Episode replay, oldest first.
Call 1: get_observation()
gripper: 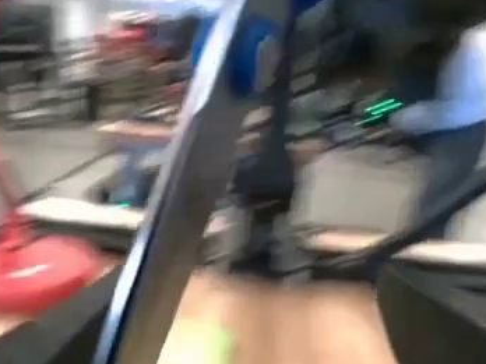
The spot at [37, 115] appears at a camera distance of 4.92 meters.
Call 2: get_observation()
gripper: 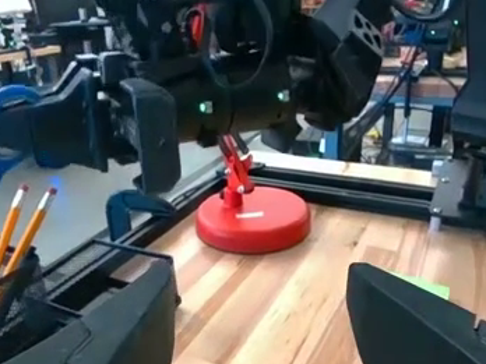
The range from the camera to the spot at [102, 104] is 0.27 meters.
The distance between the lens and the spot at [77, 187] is 3.16 meters.
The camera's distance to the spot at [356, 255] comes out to 0.52 meters.
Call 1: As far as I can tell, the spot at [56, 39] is 4.72 meters from the camera.
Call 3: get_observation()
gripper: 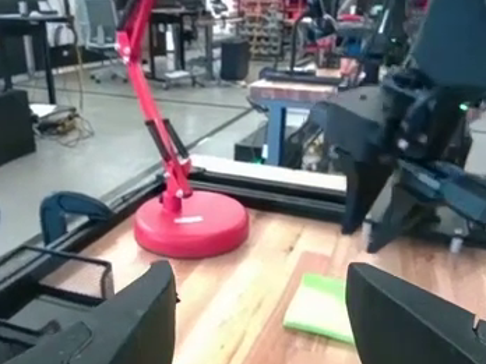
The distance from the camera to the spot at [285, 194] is 0.69 meters.
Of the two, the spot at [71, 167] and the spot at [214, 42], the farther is the spot at [214, 42].
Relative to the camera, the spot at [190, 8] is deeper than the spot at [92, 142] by 1.56 meters.
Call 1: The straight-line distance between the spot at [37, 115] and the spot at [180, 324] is 5.04 meters.
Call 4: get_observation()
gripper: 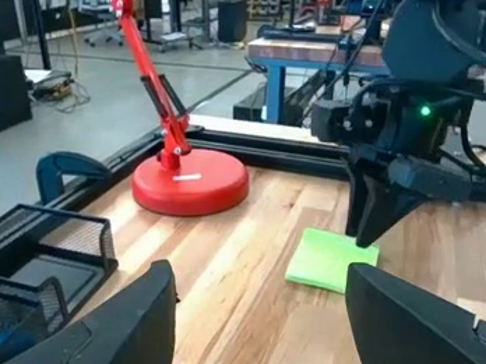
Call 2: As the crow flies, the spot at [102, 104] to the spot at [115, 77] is 0.02 meters.
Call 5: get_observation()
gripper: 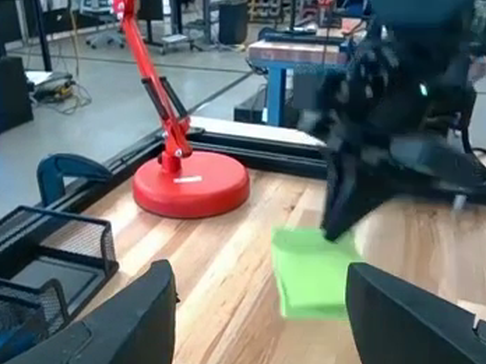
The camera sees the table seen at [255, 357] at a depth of 0.34 meters.
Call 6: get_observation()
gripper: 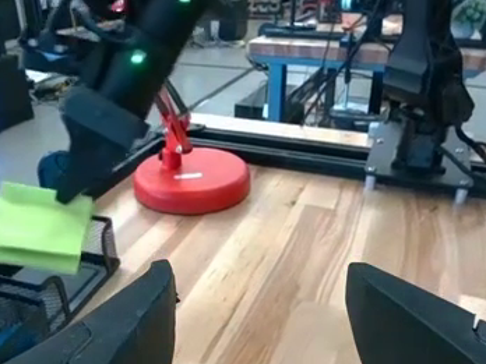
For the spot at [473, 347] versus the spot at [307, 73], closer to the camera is the spot at [473, 347].
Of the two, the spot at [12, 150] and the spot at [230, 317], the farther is the spot at [12, 150].
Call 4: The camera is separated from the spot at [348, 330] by 0.36 meters.
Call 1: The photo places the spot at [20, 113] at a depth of 4.93 meters.
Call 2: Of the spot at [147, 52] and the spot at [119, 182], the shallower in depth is the spot at [147, 52].
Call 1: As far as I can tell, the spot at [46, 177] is 3.61 meters from the camera.
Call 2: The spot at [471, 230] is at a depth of 0.56 meters.
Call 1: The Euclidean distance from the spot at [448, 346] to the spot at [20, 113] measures 5.50 meters.
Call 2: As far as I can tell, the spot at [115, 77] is 0.28 meters from the camera.
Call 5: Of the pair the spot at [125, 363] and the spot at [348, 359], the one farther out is the spot at [348, 359].
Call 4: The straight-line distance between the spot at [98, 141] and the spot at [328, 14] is 1.79 meters.
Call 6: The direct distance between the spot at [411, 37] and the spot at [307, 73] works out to 1.35 meters.
